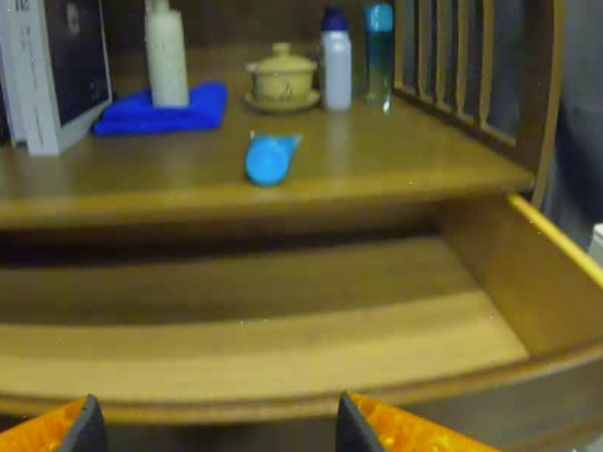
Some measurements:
Query: What's the length of the vector from the brown wooden cabinet located at x=202, y=11 to the translucent teal bottle located at x=380, y=54?
Result: 23.8 cm.
Query: What's the length of the vector from the yellowish lidded ceramic cup located at x=282, y=79 to the folded blue cloth located at x=151, y=119?
Result: 15.0 cm.
Query: What's the length of the vector from point x=119, y=256 to point x=522, y=293?
Result: 36.1 cm.
Query: What's the length of the vector from point x=575, y=97 to point x=392, y=362?
Result: 103.1 cm.
Query: What's the length of the vector from point x=116, y=181 to point x=5, y=234?
Result: 20.1 cm.
Query: In this picture, how far from the camera is the brown wooden cabinet located at x=202, y=11?
Result: 57.3 cm.
Query: Tell me how far into the scene the yellowish lidded ceramic cup located at x=282, y=79 sits, measured from the camera.
Result: 51.2 cm.
